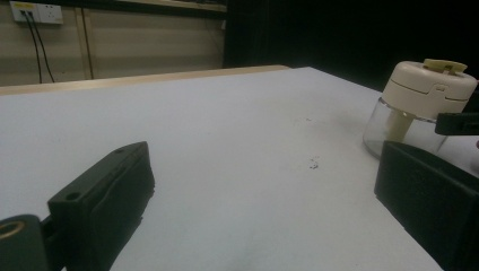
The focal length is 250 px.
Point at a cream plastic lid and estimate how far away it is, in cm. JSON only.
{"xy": [429, 88], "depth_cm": 24.9}
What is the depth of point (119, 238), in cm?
7.1
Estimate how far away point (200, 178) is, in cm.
22.8
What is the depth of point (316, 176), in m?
0.258
